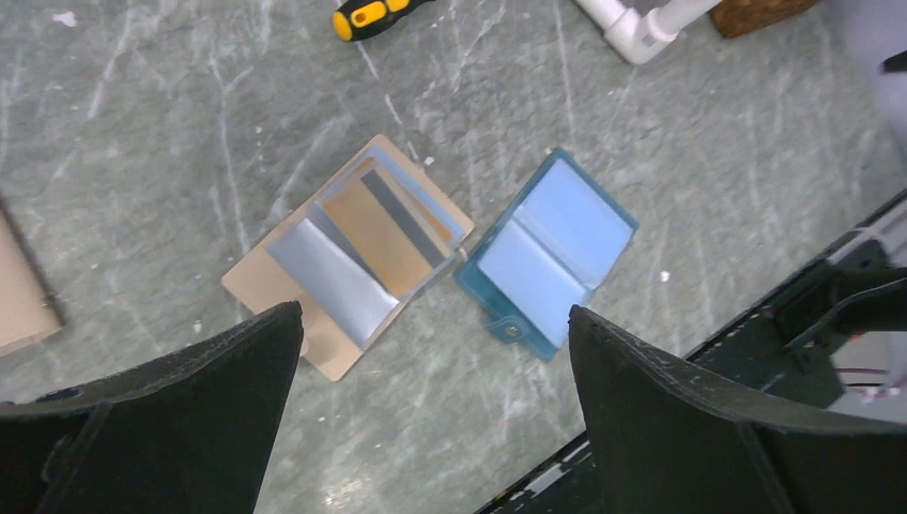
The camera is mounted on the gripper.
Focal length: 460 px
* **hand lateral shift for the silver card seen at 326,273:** Left by 8.3 cm
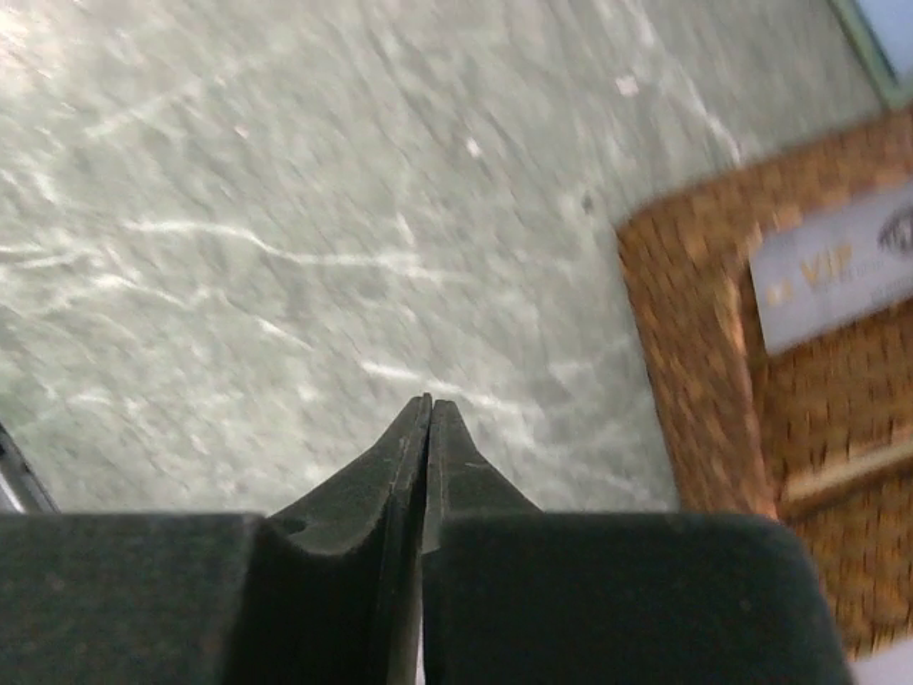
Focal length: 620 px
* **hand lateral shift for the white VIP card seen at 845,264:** Right by 18.5 cm
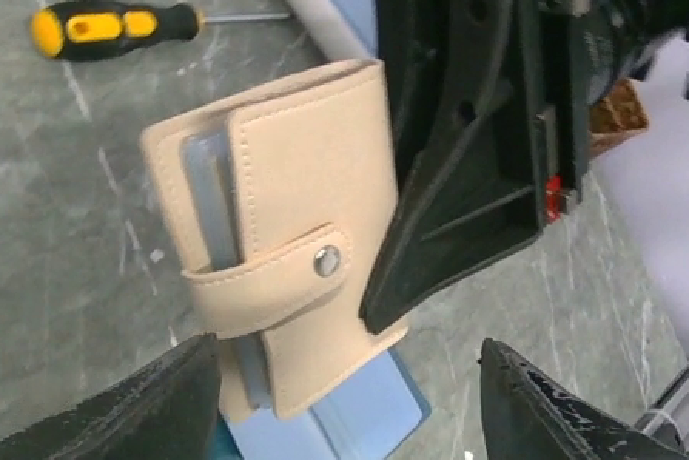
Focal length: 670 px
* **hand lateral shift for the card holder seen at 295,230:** Left by 1.8 cm
